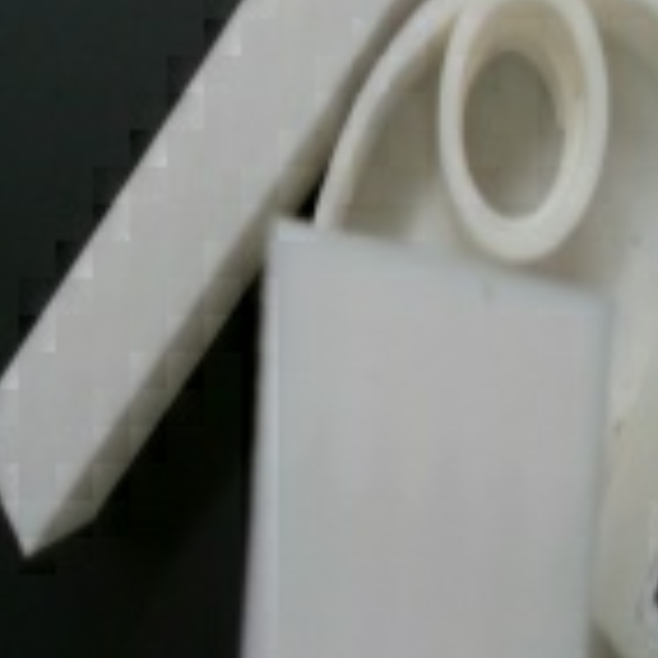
Operator: How long would a straight line from the point at (x=553, y=266) to the point at (x=141, y=90) be (centimeters)? Just the number.
Robot: 10.4
Operator: How long would a straight line from the point at (x=627, y=155) to the point at (x=62, y=145) be (centimeters)? Just the number.
Robot: 13.8
Operator: How long would a straight line from the point at (x=368, y=479) to the point at (x=266, y=544) be (centimeters)? Just the number.
Robot: 1.2
Operator: The point at (x=627, y=155) and the point at (x=354, y=576): which one is nearer to the camera?
Robot: point at (x=354, y=576)
Operator: What's the camera-distance offset of the point at (x=62, y=145) beyond the point at (x=266, y=544) (centimeters)? Just the number.
Robot: 11.4
Operator: What's the z-distance of the point at (x=141, y=90) from the camera (centimeters)? Just the number.
Robot: 18.7
Operator: which of the point at (x=368, y=479) and the point at (x=553, y=266) does the camera see from farther away
Robot: point at (x=553, y=266)
